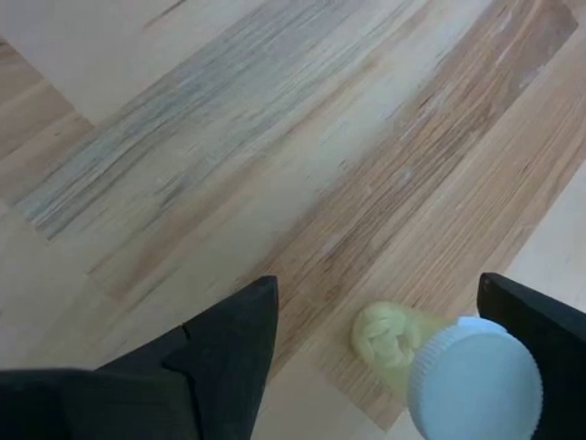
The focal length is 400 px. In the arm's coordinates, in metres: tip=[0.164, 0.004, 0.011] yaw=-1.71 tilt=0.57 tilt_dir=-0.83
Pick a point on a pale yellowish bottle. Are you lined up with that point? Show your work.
Pale yellowish bottle: at (443, 366)
Going straight down, the gripper lands at: (345, 287)
Offset right in the image ≈ -0.011 m, after correcting for the viewing angle (in raw pixels, the point is right of the landing spot)
Offset up in the image ≈ -0.009 m
Image right, in the arm's axes = (cos(yaw), sin(yaw)) = (cos(-1.71), sin(-1.71)) = (-0.139, -0.990)
Image up, in the arm's axes = (-sin(yaw), cos(yaw)) = (0.990, -0.139)
Move = offset right × image right + offset up × image up = -0.011 × (-0.139, -0.990) + (-0.009) × (0.990, -0.139) = (-0.007, 0.012) m
Goal = tip + move = (0.164, 0.004) + (-0.007, 0.012) = (0.157, 0.016) m
Distance to move = √((-0.007)² + 0.012²) = 0.014 m
Lined up (within 0.02 m)? 0.014 < 0.02, so yes
